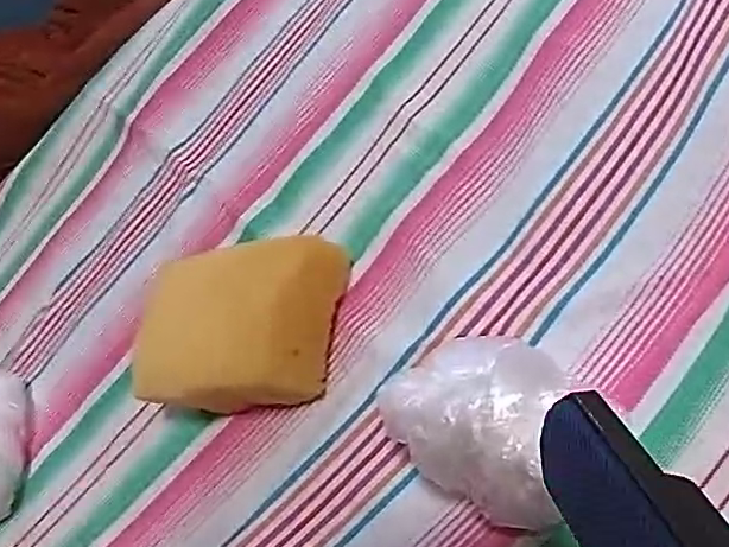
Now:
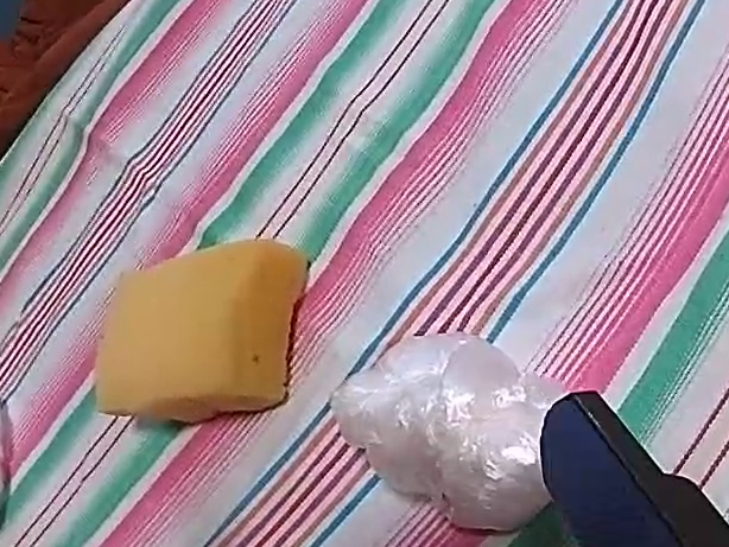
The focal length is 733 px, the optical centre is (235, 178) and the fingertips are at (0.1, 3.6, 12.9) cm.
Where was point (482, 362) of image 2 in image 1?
[528, 365]
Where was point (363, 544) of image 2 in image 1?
[396, 539]
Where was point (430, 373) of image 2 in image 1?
[476, 372]
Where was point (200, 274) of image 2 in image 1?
[239, 268]
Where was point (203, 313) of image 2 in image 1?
[242, 306]
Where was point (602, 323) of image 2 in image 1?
[641, 334]
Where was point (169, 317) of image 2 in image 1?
[206, 308]
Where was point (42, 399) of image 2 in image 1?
[68, 383]
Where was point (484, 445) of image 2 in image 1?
[529, 444]
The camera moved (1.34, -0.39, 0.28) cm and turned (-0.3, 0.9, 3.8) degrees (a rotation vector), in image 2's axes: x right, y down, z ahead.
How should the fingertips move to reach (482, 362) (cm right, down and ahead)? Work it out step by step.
In image 1: (528, 365)
Lens distortion: too large to triangulate
Estimated depth ≈ 16.8 cm
Right of the camera ≈ 6.0 cm
Down from the camera ≈ 4.5 cm
Offset = (right, down, depth) - fingertips = (6.0, 4.5, 16.8) - (0.1, 3.6, 12.9) = (5.9, 0.9, 3.9) cm
Between the fingers? no
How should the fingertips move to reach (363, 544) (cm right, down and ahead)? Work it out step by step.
In image 1: (396, 539)
Lens distortion: too large to triangulate
Estimated depth ≈ 19.3 cm
Right of the camera ≈ 3.7 cm
Down from the camera ≈ 10.7 cm
Offset = (right, down, depth) - fingertips = (3.7, 10.7, 19.3) - (0.1, 3.6, 12.9) = (3.6, 7.1, 6.4) cm
Between the fingers? no
